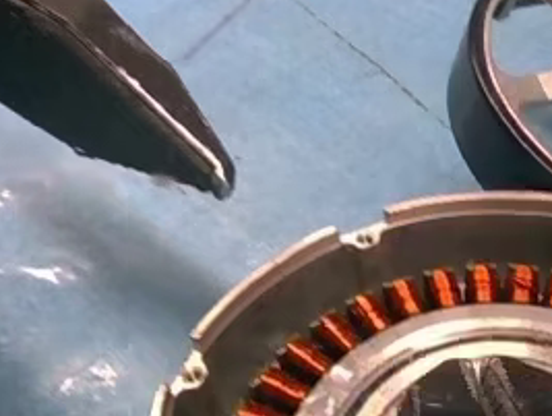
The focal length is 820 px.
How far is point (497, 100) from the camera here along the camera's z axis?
0.453 ft

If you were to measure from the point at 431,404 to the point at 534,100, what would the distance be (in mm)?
71

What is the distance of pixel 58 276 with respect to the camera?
17.0cm

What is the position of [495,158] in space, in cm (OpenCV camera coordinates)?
(3.8, -0.9, 13.9)

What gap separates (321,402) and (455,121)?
0.214ft

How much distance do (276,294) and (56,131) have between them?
4.8cm

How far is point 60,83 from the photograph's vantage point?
0.430 ft

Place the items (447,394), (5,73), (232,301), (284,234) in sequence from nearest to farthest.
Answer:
1. (447,394)
2. (232,301)
3. (5,73)
4. (284,234)

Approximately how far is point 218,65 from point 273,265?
0.106 m

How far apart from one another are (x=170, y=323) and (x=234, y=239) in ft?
0.078

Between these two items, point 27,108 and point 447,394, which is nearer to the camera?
point 447,394

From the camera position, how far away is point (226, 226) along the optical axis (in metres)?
0.174

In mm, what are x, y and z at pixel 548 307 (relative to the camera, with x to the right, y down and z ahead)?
(41, 15, 117)

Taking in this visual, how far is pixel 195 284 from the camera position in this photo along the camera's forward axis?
164 mm

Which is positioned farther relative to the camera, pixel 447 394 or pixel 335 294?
pixel 335 294

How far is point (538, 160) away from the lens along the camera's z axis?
13.1 cm

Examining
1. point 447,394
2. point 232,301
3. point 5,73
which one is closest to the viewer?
point 447,394

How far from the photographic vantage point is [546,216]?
0.122 meters

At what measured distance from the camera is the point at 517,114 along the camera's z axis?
0.136 metres

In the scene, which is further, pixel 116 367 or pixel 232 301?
pixel 116 367

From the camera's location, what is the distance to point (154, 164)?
0.128 m

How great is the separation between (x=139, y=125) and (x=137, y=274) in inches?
2.00

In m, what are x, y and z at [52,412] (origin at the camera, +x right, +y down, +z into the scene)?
(-0.039, 0.036, 0.147)
